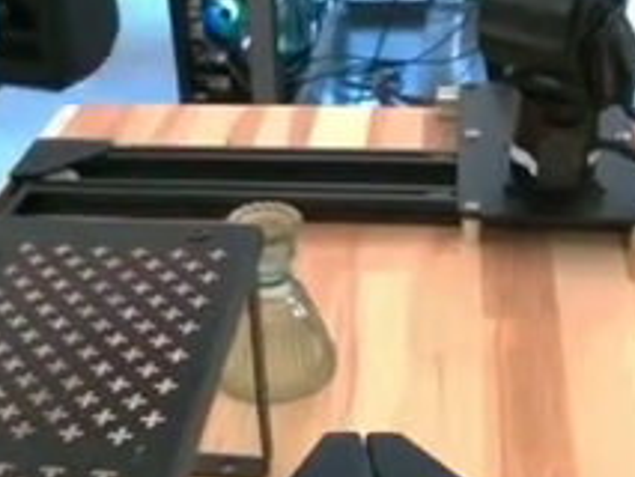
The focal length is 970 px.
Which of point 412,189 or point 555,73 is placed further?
point 412,189

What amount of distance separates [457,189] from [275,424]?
0.234 meters

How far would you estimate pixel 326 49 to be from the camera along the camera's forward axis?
2739mm

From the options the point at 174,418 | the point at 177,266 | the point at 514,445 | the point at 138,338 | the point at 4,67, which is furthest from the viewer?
the point at 514,445

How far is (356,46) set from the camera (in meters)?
2.778

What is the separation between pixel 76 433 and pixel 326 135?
52.5 cm

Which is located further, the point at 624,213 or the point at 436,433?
the point at 624,213

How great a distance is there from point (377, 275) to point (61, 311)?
296 millimetres

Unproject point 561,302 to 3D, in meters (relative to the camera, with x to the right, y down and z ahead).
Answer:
(0.147, 0.039, 0.589)

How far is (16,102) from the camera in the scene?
3.085 metres

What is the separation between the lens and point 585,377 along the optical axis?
1.729ft

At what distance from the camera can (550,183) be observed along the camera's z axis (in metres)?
0.653

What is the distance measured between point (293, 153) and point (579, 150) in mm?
212

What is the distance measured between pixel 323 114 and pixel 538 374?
1.210 ft

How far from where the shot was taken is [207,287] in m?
0.366

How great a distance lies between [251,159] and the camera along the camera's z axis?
73.1cm

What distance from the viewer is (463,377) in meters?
0.531

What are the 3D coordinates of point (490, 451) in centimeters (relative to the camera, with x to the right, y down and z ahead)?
(8.7, 10.7, 48.2)

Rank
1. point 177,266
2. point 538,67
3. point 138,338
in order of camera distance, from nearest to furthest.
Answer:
1. point 138,338
2. point 177,266
3. point 538,67

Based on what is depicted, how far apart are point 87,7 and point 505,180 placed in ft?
1.542

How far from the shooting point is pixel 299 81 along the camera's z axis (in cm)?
247.4

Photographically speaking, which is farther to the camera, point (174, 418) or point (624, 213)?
point (624, 213)

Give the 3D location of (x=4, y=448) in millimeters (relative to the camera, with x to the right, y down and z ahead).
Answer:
(-98, 66, 294)
